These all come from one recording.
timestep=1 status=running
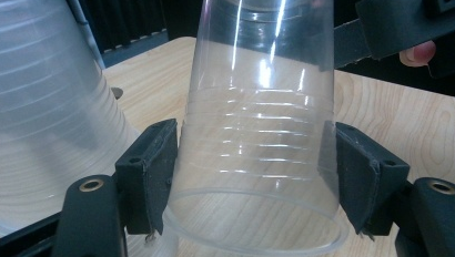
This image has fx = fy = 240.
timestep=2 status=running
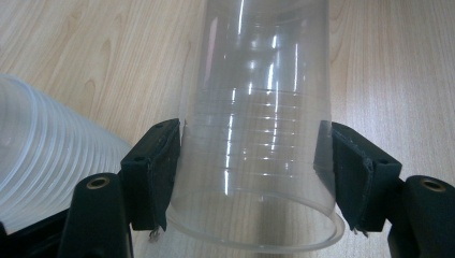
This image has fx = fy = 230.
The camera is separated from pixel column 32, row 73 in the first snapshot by 0.072 m.
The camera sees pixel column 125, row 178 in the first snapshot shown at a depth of 0.071 m.
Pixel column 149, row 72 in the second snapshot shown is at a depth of 0.219 m.
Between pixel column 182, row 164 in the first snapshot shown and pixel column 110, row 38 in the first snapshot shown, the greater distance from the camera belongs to pixel column 110, row 38 in the first snapshot shown.
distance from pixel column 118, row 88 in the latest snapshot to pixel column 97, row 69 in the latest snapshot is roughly 0.039 m
